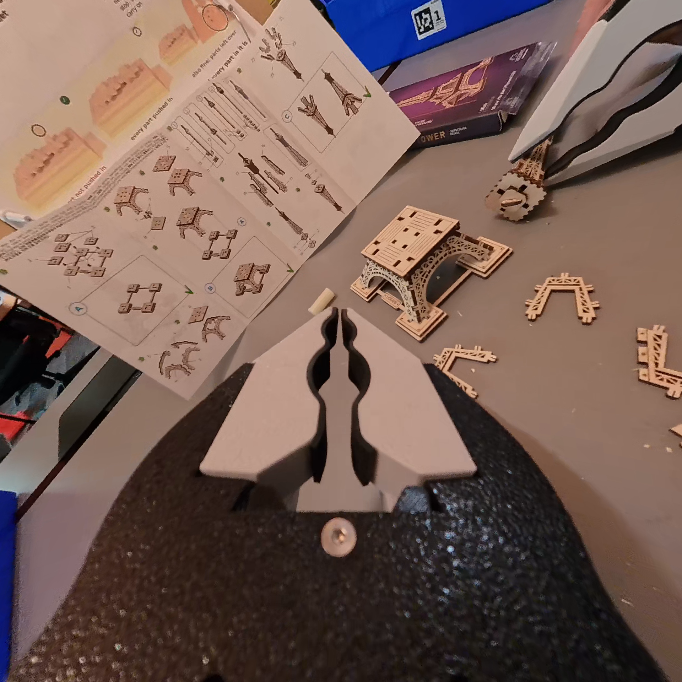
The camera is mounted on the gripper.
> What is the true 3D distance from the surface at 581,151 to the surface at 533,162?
2.4 centimetres
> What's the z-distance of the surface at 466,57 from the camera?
32.9 centimetres
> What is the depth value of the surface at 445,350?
17.3 centimetres
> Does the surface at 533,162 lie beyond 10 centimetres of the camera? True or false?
True
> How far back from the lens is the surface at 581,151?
17.0 centimetres
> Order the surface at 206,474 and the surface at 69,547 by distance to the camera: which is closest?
The surface at 206,474
